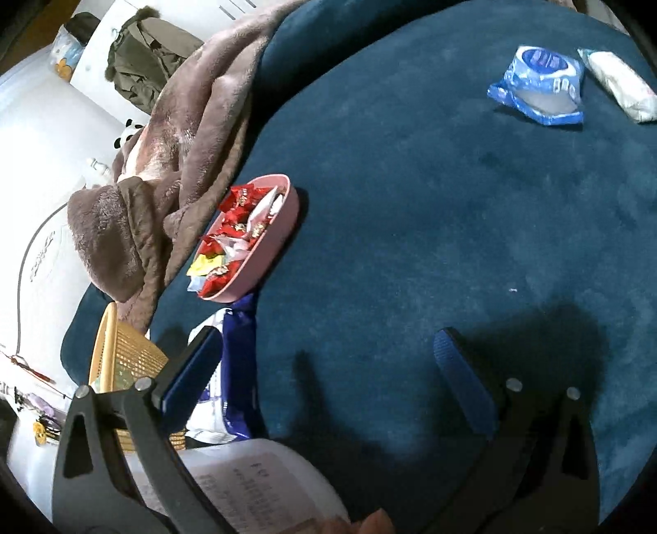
Could you tell me how far apart the spot at [385, 175] and the spot at [446, 81] really are? Measure in mm.

138 mm

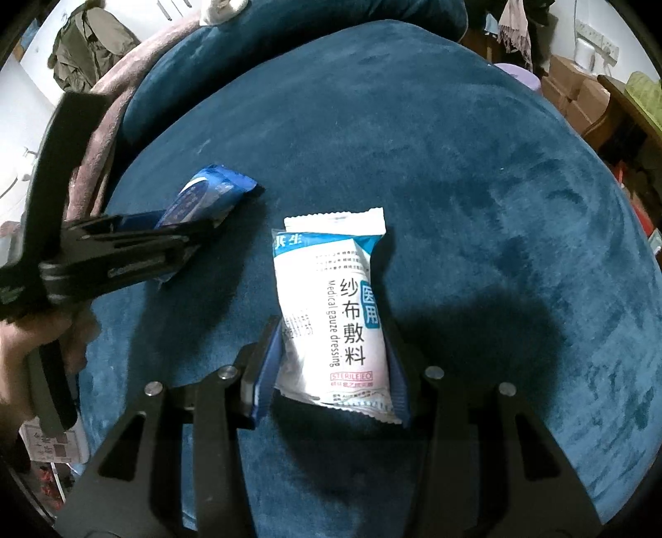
Could you tell me how far apart the spot at [509, 91] and the spot at [308, 371] really are? Measure in mm.

270 mm

